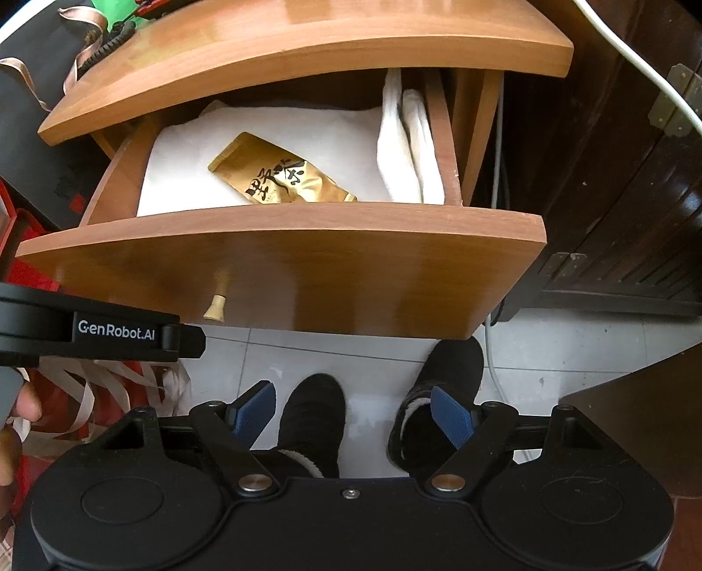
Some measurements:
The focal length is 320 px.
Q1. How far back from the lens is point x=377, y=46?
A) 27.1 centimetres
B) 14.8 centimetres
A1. B

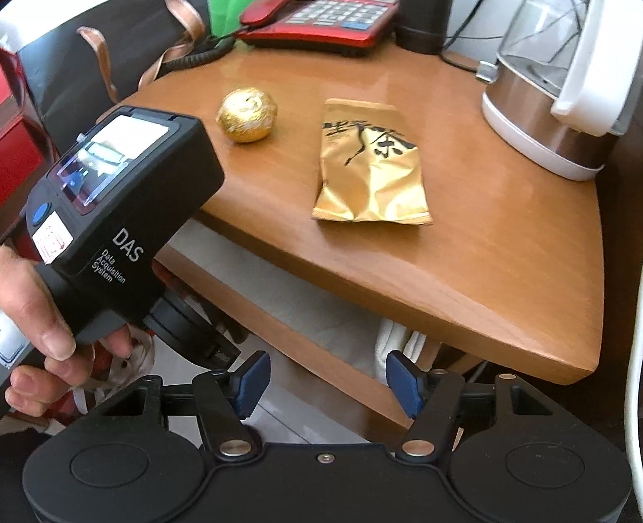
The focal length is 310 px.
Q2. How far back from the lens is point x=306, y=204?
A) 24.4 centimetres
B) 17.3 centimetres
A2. B

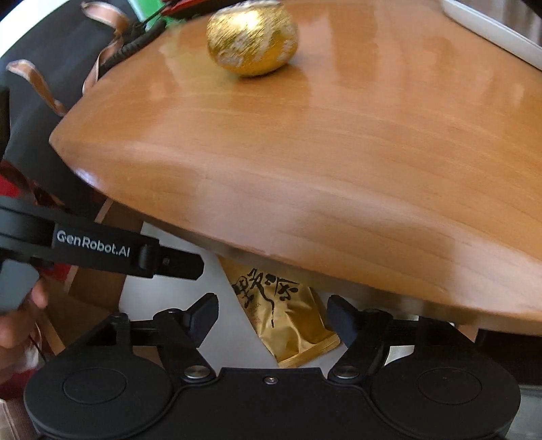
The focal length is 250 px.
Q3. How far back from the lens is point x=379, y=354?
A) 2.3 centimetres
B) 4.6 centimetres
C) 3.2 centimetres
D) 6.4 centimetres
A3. D

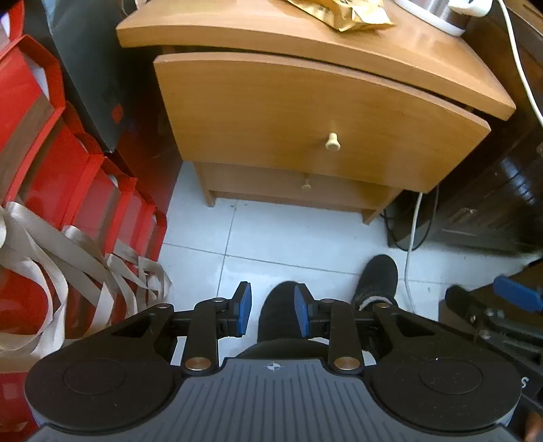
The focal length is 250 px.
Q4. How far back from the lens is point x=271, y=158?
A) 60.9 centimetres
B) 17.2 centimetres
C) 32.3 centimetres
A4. C

